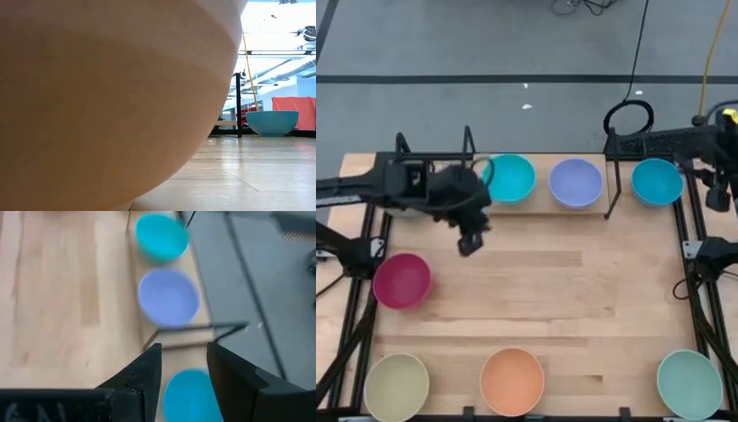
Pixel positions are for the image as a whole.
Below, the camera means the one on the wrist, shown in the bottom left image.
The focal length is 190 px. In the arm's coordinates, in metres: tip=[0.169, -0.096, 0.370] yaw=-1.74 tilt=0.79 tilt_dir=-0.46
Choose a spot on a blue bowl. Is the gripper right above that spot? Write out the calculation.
Blue bowl: at (190, 393)
Going straight down, the gripper lands at: (125, 385)
Offset right in the picture ≈ 0.152 m
Offset up in the picture ≈ -0.018 m
Picture right, in the arm's axes = (cos(yaw), sin(yaw)) = (cos(-1.74), sin(-1.74)) = (-0.168, -0.986)
Picture up, in the arm's axes = (-sin(yaw), cos(yaw)) = (0.986, -0.168)
Move = offset right × picture right + offset up × picture up = 0.152 × (-0.168, -0.986) + (-0.018) × (0.986, -0.168) = (-0.043, -0.147) m
Target = tip + move = (0.169, -0.096) + (-0.043, -0.147) = (0.126, -0.243) m
Length of the move = √((-0.043)² + (-0.147)²) = 0.153 m
Lined up (within 0.02 m)? 0.153 ≥ 0.02, so no
